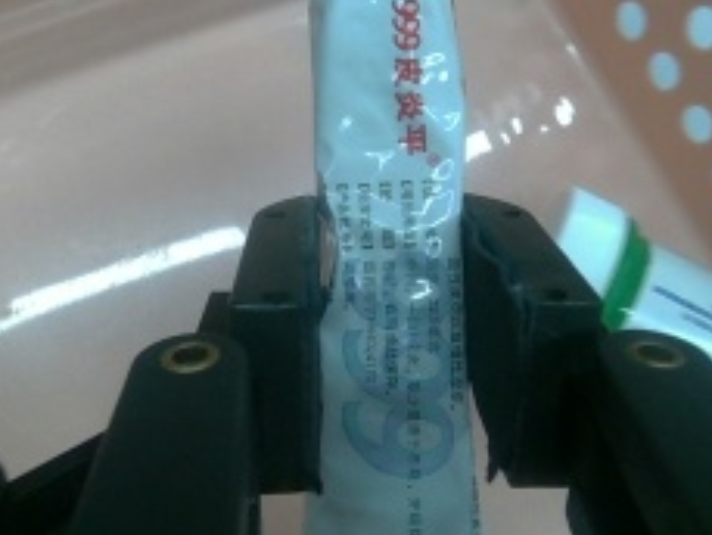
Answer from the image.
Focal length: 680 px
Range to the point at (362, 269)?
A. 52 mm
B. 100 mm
B. 100 mm
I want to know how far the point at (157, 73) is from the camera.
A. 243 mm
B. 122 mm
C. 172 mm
C. 172 mm
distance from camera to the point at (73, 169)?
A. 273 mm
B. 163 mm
B. 163 mm
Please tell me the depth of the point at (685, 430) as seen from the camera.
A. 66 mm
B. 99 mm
A. 66 mm
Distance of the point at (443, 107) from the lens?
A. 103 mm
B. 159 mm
A. 103 mm
